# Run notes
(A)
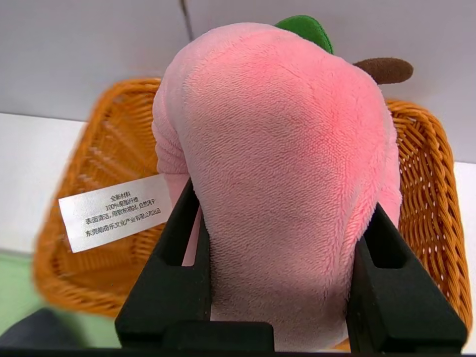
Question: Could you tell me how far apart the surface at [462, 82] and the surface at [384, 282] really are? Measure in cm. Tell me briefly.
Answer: 24.6 cm or so.

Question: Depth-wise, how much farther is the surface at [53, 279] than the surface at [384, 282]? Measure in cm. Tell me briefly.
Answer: My estimate is 14.2 cm.

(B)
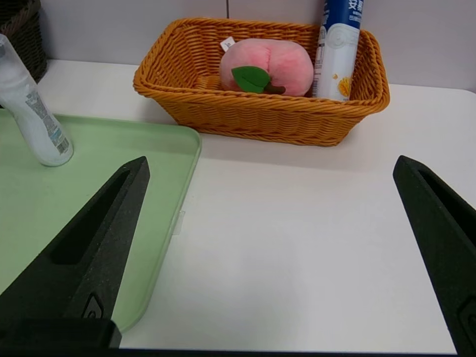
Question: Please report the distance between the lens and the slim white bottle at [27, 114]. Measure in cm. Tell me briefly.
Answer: Looks like 34.5 cm.

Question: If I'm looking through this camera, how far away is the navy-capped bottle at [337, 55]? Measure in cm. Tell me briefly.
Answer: I'd estimate 39.4 cm.

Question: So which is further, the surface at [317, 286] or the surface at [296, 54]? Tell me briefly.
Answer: It's the surface at [296, 54].

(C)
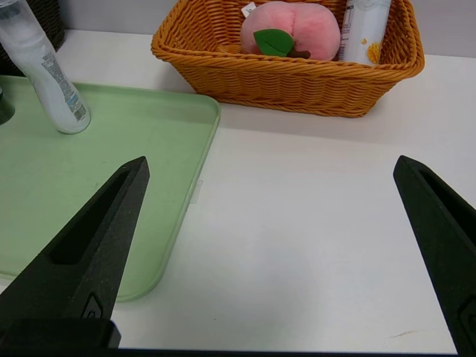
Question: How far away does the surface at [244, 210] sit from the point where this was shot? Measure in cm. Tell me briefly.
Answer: 31.8 cm or so.

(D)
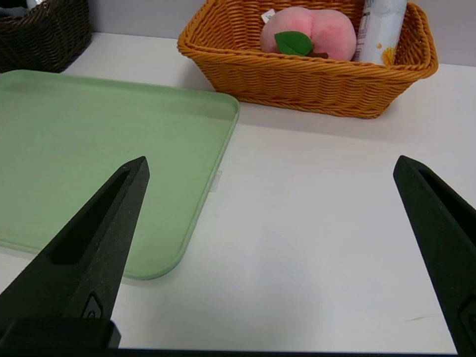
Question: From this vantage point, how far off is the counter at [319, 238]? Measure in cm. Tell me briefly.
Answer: 29.8 cm.

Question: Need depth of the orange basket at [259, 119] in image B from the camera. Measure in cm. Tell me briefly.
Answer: Its depth is about 38.5 cm.

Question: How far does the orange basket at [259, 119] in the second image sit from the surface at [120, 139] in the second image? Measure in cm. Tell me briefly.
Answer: About 19.1 cm apart.

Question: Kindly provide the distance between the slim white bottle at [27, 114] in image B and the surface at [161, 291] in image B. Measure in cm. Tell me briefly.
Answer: Best guess: 23.6 cm.

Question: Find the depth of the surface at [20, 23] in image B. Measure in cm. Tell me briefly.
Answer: It's roughly 45.8 cm from the lens.

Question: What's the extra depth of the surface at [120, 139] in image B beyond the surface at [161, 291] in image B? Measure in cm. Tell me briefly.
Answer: The gap is 14.0 cm.

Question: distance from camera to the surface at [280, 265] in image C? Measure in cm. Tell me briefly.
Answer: Maybe 28.0 cm.

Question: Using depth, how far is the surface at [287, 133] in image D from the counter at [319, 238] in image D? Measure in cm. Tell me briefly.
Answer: ~15.3 cm

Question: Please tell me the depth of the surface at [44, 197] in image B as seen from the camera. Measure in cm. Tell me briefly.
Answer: Approximately 36.9 cm.

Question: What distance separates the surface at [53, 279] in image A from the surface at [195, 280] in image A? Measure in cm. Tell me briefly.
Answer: Looks like 18.7 cm.

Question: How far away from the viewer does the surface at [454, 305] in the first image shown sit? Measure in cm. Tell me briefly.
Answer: The surface at [454, 305] in the first image shown sits about 19.9 cm away.

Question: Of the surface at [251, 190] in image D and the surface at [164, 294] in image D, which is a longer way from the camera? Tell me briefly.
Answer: Looks like the surface at [251, 190] in image D.

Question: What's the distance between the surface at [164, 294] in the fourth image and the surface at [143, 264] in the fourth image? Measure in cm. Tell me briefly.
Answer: Estimated: 3.6 cm.

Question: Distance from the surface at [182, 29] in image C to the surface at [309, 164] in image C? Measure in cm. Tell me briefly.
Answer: That's roughly 24.0 cm.

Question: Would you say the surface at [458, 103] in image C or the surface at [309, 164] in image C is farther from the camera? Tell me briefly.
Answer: The surface at [458, 103] in image C.

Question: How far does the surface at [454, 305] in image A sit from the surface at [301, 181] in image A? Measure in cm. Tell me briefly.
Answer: It comes to 18.7 cm.

